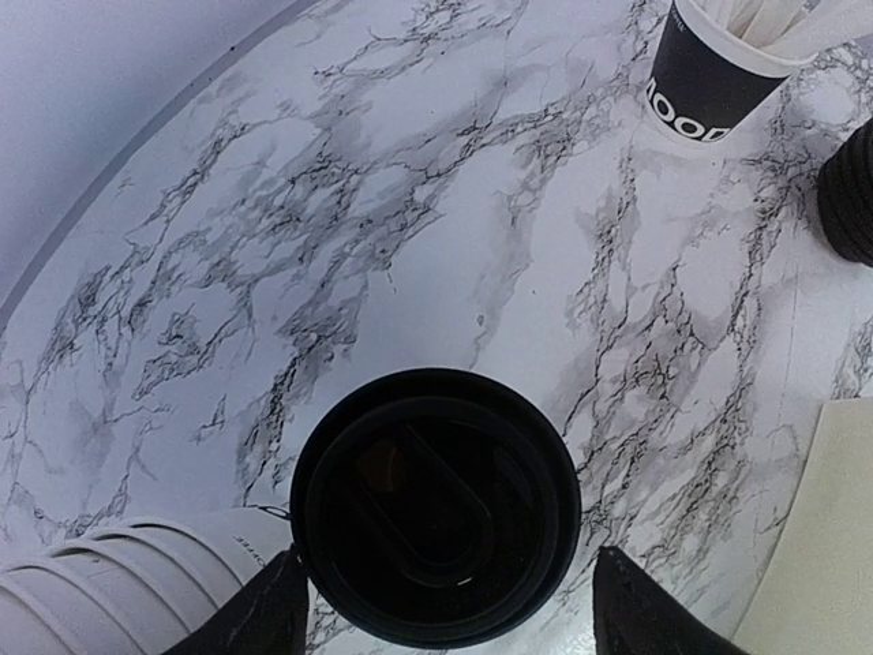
Does the takeout coffee cup at <711, 78> appear on the left or right relative to the tool tip?
(A) right (B) left
(A) right

What's the horizontal offset of the round black lid from the tool tip in this view? (Unit: millimetres)
left by 3 millimeters

How much farther forward along the approach axis is the round black lid than the fingertips?
(A) 40 millimeters (B) 28 millimeters
(B) 28 millimeters

